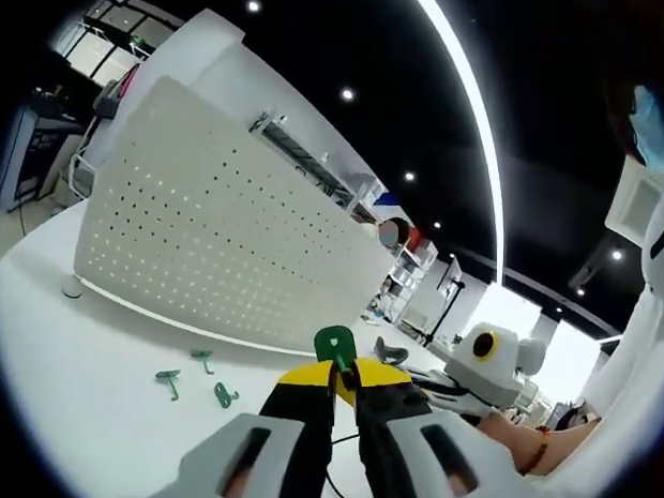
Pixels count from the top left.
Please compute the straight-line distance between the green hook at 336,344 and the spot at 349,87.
3.12 meters
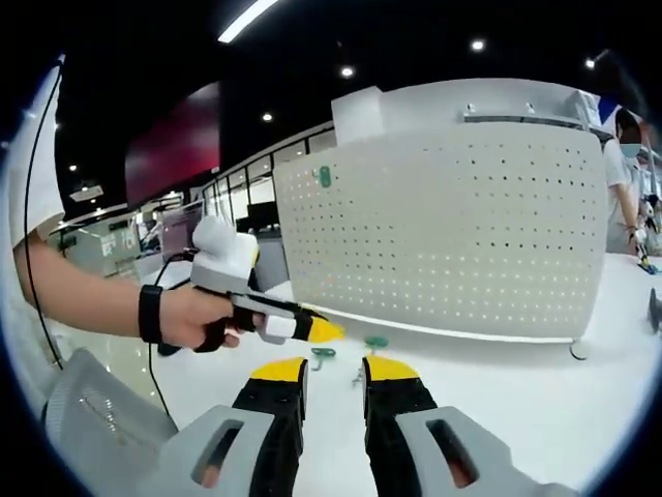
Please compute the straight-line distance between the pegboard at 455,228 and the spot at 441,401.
0.26 meters
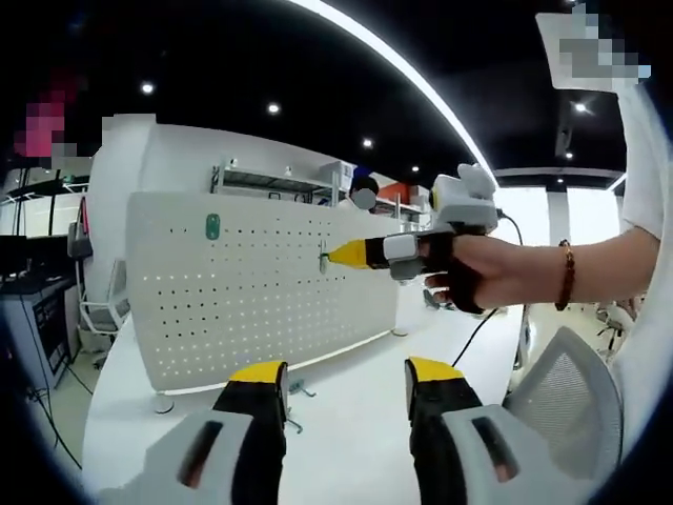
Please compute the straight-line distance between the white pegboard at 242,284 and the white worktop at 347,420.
0.30 meters
